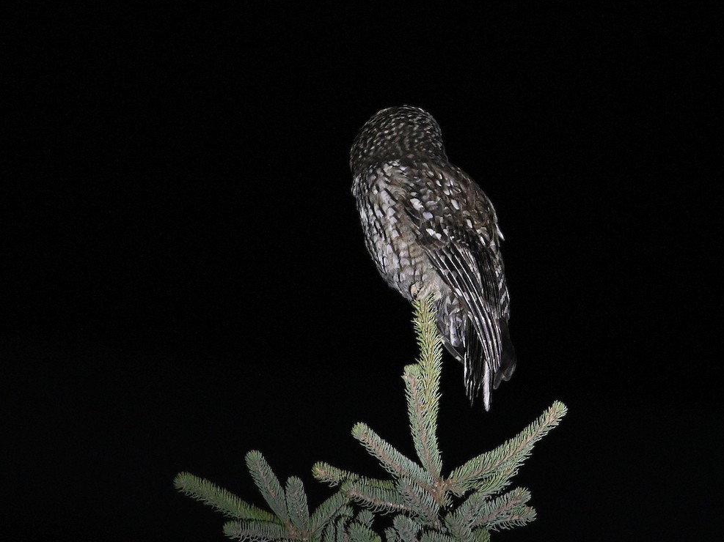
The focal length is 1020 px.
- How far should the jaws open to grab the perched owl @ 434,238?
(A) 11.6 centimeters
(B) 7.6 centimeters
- (A)
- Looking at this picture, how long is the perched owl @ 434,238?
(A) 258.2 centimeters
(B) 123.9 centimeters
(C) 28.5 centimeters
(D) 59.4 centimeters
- (C)
